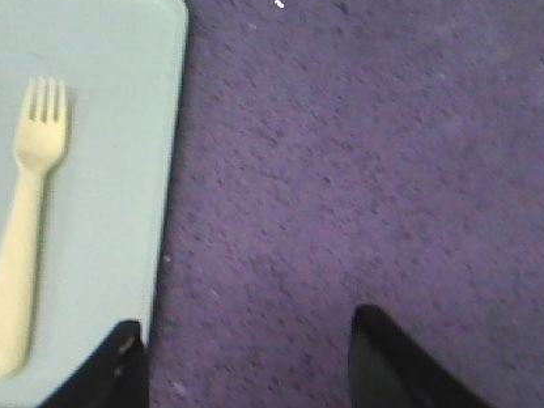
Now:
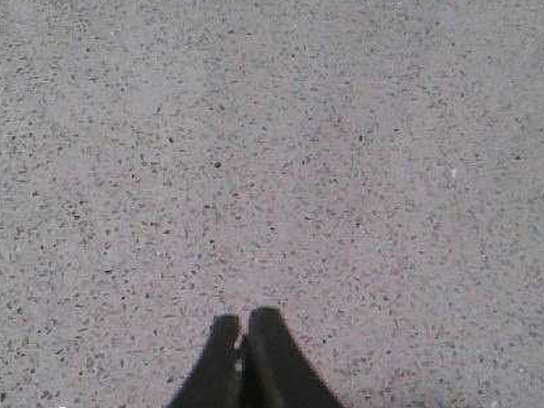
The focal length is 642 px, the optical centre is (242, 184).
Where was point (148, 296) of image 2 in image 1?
out of view
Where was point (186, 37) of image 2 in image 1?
hidden
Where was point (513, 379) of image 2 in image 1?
out of view
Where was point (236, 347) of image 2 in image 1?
on the gripper
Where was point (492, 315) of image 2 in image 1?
out of view
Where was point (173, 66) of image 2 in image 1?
hidden
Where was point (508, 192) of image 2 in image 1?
out of view
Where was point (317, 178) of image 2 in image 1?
out of view
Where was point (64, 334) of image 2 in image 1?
out of view
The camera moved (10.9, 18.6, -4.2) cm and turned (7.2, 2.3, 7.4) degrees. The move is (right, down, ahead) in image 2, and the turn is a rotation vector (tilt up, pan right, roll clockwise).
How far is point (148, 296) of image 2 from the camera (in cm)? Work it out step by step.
Match in image 1: out of view, so can't triangulate
Estimated depth ~ 26.1 cm
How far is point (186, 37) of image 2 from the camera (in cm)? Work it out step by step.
Match in image 1: hidden, so can't triangulate
Estimated depth ~ 35.4 cm
